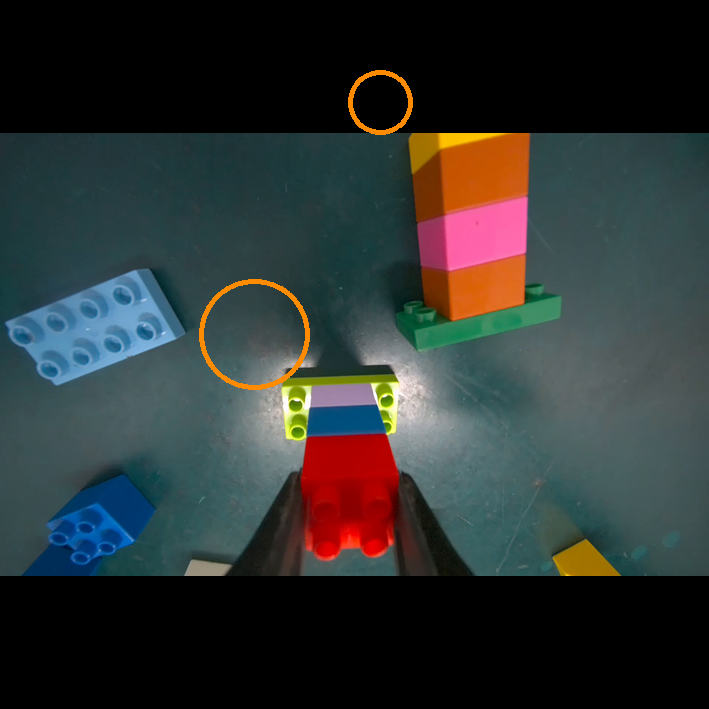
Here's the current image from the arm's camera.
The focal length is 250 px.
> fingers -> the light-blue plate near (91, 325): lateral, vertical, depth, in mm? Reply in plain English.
To get to the light-blue plate near (91, 325): 102 millimeters to the left, 52 millimeters up and 29 millimeters forward.
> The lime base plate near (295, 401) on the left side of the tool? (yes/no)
Yes.
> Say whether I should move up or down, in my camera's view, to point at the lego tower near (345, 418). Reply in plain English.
Move up in the image.
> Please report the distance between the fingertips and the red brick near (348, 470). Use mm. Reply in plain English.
About 29 millimeters straight-line.
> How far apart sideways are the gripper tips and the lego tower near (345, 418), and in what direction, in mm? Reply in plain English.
That's 2 millimeters to the left.
